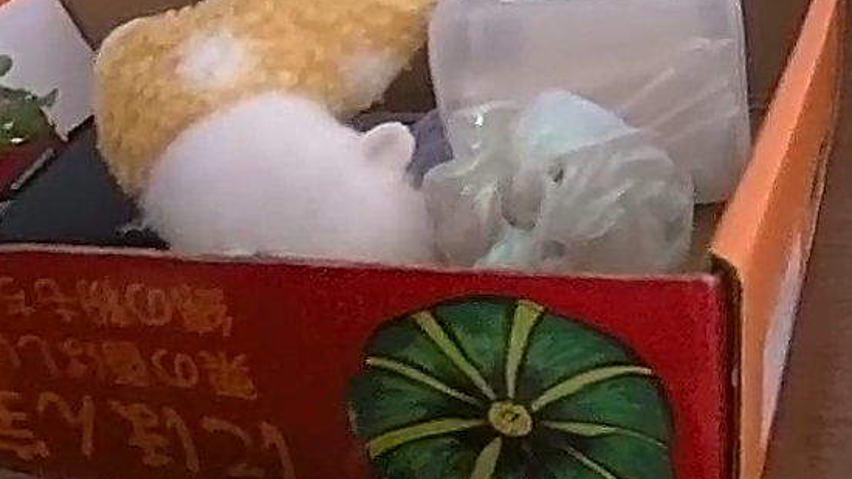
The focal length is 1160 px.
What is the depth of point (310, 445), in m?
0.22
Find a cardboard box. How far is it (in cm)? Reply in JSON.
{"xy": [185, 385], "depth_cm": 21.6}
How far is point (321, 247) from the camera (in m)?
0.26
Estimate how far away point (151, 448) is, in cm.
23.2
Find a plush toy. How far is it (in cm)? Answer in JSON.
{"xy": [228, 98], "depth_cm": 28.0}
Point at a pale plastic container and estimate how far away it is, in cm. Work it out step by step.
Position in the image: (642, 42)
Opposite edges: (437, 102), (747, 82)
Size in the image = √((747 - 437)² + (102 - 82)²) = 311 px
Real size ≈ 8.3 cm
Distance = focal length × real size / size in the image = 1160 × 8.3 / 311 = 31.0 cm
